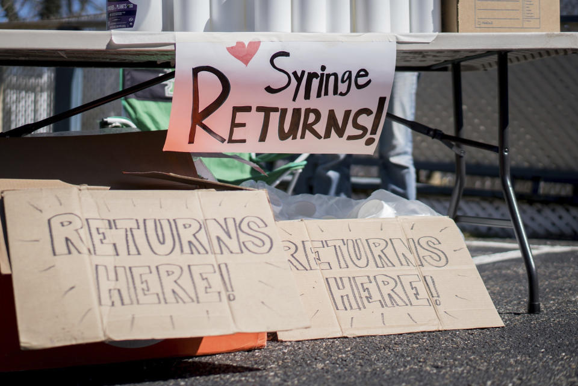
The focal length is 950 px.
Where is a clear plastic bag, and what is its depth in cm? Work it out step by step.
Pixel: (341, 205)
Opposite edges: (241, 184), (440, 215)
Size in pixels = sqrt((440 - 241)^2 + (215 - 184)^2) = 201 px
Real size: about 58.3 cm
Depth = focal length * real size / size in pixels = 950 * 58.3 / 201 = 275.5 cm
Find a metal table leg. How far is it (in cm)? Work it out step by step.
Pixel: (509, 184)
Opposite edges: (498, 53), (532, 312)
Size in pixels = sqrt((532 - 498)^2 + (312 - 53)^2) = 261 px
Real size: about 70.9 cm
Depth = focal length * real size / size in pixels = 950 * 70.9 / 261 = 258.1 cm
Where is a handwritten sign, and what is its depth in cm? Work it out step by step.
Pixel: (146, 265)
Opposite edges: (11, 260), (288, 269)
Size in pixels = sqrt((288 - 11)^2 + (269 - 260)^2) = 277 px
Real size: about 61.2 cm
Depth = focal length * real size / size in pixels = 950 * 61.2 / 277 = 209.9 cm
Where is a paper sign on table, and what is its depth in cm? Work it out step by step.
Pixel: (280, 96)
Opposite edges: (173, 101), (390, 90)
Size in pixels = sqrt((390 - 173)^2 + (101 - 90)^2) = 217 px
Real size: about 55.2 cm
Depth = focal length * real size / size in pixels = 950 * 55.2 / 217 = 241.7 cm
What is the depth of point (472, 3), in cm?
247.6
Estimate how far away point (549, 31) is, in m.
2.50
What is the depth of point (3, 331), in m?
2.08
